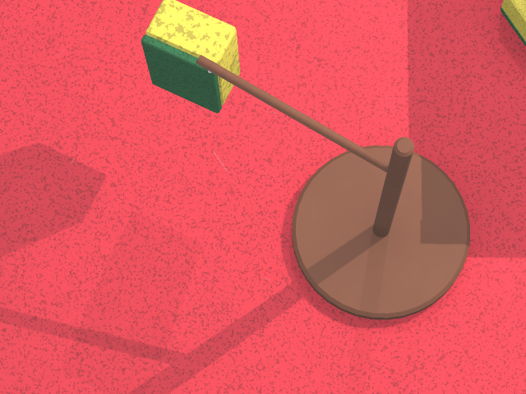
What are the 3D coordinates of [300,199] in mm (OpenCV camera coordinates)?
(29, 2, 1133)

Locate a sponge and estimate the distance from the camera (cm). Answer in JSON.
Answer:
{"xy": [182, 50], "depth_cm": 97.1}

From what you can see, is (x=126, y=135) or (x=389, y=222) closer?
(x=389, y=222)

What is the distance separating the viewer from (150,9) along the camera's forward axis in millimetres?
1191

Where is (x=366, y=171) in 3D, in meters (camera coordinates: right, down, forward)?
(0.082, -0.020, 1.137)

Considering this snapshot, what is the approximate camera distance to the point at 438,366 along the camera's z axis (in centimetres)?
110.9

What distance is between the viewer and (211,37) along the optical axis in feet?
3.187

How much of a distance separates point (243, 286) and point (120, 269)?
0.322ft

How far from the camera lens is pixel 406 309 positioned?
110.7 centimetres

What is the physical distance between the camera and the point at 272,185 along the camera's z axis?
1149mm

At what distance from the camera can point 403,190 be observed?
1.133 metres

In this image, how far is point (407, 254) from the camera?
1.119 metres

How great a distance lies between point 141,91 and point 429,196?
0.249 metres

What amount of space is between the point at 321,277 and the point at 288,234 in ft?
0.156

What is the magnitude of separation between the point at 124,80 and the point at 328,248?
21.9 cm

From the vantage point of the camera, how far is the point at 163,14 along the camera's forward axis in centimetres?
97.7
